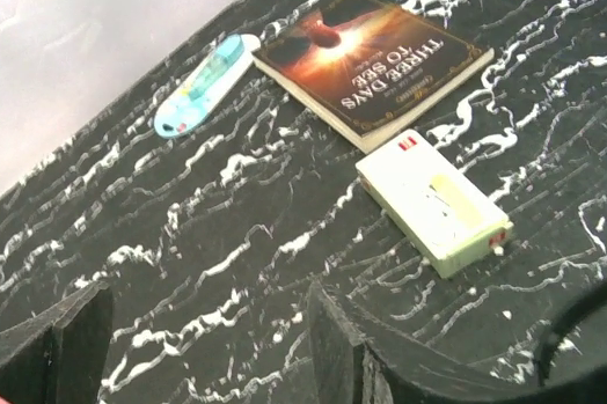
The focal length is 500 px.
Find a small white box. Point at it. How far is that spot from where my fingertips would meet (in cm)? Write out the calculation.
Where the fingertips would meet: at (207, 292), depth ≈ 14.9 cm
Small white box: at (455, 225), depth ≈ 34.3 cm
Ahead = object depth − fingertip depth = 34.3 − 14.9 = 19.4 cm
Right of the fingertips ≈ 16.0 cm
Down from the fingertips ≈ -2.3 cm
Straight-line distance = √(ahead² + right² + down²) = √(19.4² + 16.0² + (-2.3)²) = 25.3 cm
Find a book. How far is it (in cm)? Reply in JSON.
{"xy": [364, 60], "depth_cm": 50.0}
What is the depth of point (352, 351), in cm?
9.7
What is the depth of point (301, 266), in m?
0.42
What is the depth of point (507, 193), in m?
0.38
